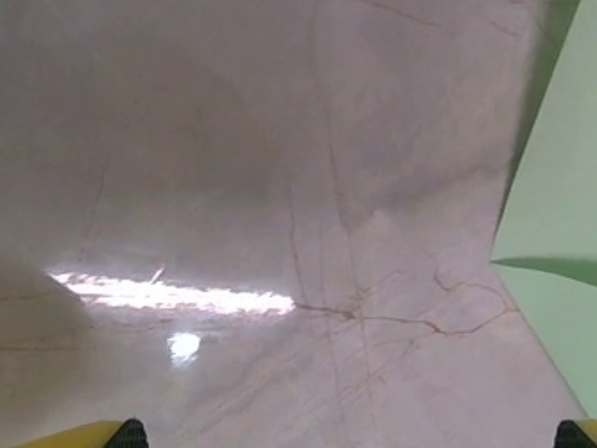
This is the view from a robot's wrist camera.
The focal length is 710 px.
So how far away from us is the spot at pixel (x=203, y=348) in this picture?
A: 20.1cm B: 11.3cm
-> B
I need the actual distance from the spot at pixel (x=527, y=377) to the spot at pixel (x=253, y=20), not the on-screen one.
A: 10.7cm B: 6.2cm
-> A
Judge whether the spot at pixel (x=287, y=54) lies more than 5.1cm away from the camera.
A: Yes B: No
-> A
